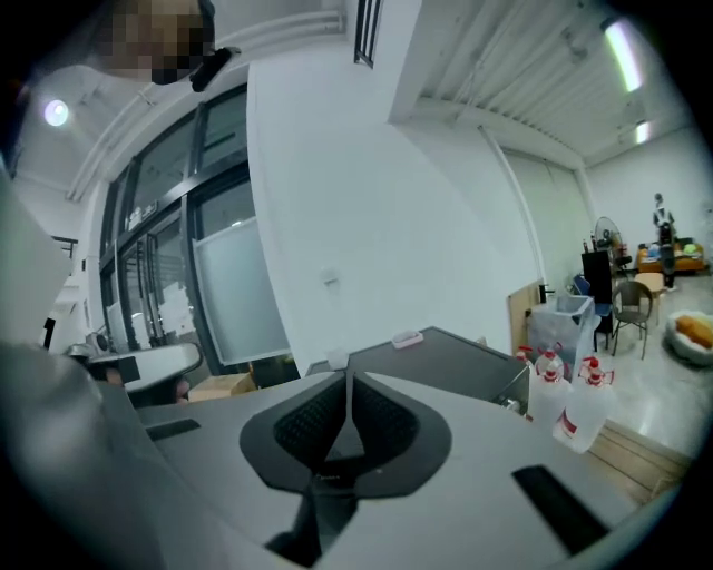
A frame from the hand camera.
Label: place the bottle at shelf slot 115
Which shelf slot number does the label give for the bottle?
The label gives shelf slot 115.
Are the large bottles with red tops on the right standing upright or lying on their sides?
Standing upright
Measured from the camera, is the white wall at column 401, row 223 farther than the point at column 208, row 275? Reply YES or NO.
NO
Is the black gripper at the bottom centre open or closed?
Closed
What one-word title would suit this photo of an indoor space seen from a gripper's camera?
Workshop
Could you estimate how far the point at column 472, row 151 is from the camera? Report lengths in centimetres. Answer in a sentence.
Its depth is about 109.9cm.
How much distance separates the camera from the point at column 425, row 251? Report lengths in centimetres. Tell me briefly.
Maybe 106.0cm.
